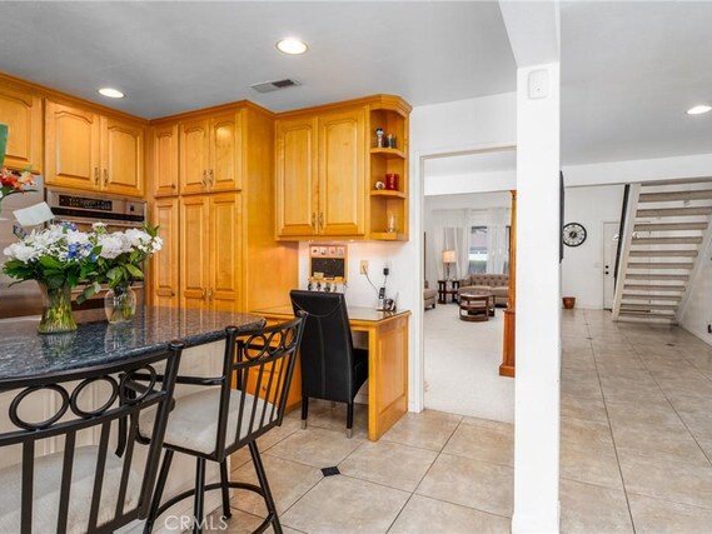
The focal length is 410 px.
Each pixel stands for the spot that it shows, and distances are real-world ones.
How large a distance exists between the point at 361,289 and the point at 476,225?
8020 millimetres

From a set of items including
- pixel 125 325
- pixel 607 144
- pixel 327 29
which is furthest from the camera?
pixel 607 144

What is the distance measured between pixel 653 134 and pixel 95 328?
480 centimetres

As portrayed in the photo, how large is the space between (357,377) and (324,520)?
3.52 ft

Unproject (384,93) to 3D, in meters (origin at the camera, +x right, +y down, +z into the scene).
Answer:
(0.22, -1.30, 3.07)

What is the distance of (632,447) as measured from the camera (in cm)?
273

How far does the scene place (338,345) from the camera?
2.91 m

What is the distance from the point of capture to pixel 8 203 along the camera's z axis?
111 inches

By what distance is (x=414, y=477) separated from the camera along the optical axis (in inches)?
93.9

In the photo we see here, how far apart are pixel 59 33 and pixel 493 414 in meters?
3.82

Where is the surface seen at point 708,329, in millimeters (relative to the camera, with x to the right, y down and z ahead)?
(5224, 925, 5874)

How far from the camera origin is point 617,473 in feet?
7.85

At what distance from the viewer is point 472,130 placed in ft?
10.4

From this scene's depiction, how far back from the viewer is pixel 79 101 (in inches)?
127

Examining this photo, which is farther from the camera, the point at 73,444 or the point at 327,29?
the point at 327,29

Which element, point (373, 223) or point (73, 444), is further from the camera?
point (373, 223)

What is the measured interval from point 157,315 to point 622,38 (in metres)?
2.89

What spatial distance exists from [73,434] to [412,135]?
308 cm

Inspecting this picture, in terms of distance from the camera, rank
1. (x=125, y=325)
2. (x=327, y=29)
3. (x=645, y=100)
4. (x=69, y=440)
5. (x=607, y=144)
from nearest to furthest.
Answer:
1. (x=69, y=440)
2. (x=125, y=325)
3. (x=327, y=29)
4. (x=645, y=100)
5. (x=607, y=144)

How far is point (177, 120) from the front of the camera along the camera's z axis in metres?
3.59

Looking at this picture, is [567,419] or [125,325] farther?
[567,419]

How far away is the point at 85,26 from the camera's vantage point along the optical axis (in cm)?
223

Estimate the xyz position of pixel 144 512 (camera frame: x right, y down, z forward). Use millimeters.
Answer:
(-560, 652, 1119)
